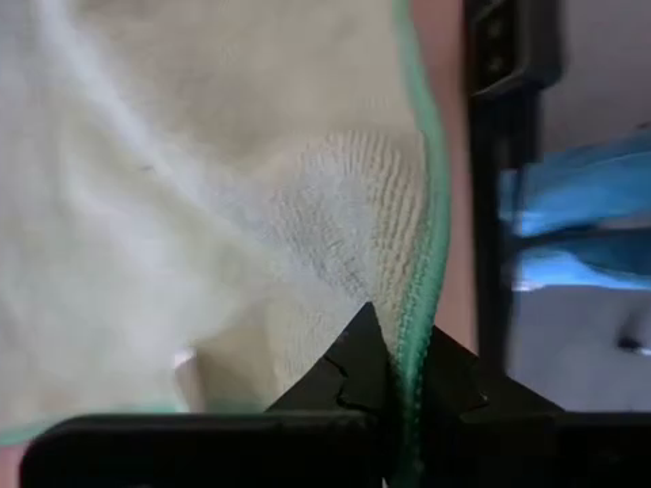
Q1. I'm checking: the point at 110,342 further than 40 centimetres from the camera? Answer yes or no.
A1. No.

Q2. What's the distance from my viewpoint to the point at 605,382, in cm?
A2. I'd say 123.1 centimetres.

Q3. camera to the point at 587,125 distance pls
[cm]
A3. Looks like 127.7 centimetres.

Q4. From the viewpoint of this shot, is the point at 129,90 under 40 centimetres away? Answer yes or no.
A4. Yes.

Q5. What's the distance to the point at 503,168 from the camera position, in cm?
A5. Maybe 25.2 centimetres.

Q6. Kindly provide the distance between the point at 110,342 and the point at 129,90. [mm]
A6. It's about 120 millimetres.

